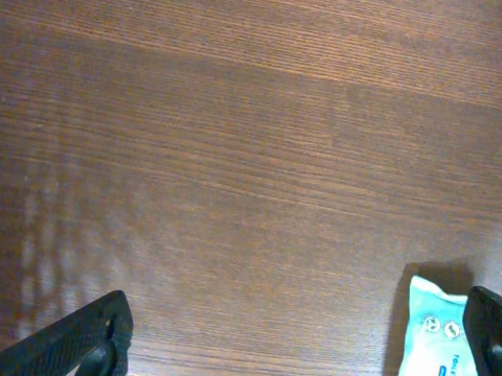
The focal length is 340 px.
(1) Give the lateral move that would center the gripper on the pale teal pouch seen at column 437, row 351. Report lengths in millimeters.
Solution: 110 right
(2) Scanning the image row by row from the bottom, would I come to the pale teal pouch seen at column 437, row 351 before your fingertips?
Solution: yes
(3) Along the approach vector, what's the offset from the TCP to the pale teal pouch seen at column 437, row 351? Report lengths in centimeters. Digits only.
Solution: 11.3
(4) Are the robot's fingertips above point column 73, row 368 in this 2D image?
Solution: yes
